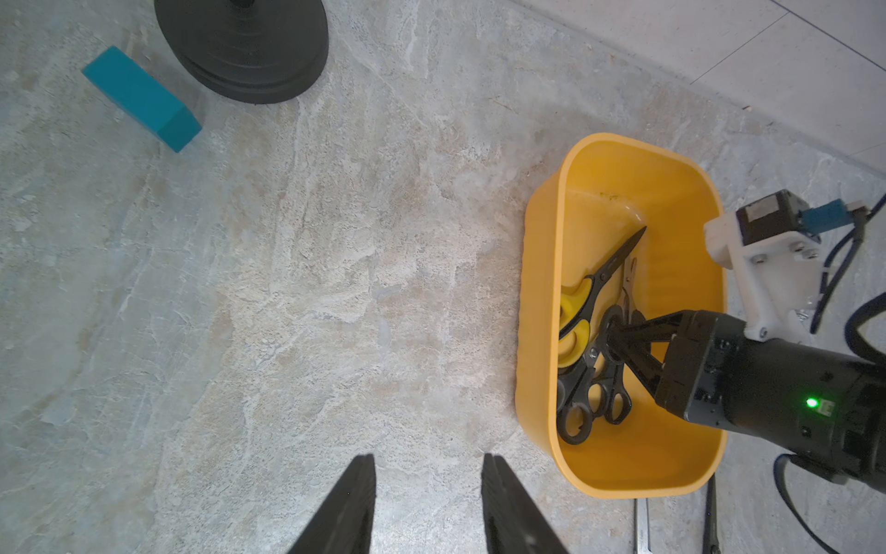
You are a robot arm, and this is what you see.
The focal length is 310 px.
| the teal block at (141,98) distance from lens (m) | 0.19 |
